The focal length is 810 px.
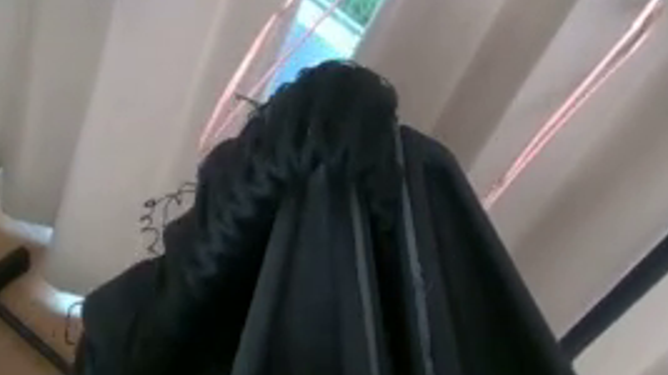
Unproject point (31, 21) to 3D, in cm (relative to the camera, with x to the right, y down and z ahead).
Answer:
(-45.7, -25.1, 122.5)

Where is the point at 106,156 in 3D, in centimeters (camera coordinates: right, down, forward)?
(-34.8, -4.7, 124.5)

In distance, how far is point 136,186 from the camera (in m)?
1.293

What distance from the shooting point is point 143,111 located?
117.2 centimetres

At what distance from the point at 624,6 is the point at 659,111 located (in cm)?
12.6

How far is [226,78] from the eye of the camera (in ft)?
3.495

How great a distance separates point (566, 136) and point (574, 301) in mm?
195

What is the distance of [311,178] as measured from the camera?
0.109 metres

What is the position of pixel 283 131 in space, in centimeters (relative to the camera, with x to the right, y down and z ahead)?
(-0.7, -0.8, 11.6)

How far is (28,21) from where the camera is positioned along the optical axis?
123.4 cm

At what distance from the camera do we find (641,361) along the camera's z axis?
0.973 metres

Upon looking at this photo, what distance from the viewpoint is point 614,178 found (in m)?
0.852

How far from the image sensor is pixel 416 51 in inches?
34.33

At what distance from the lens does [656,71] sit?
76.7 centimetres
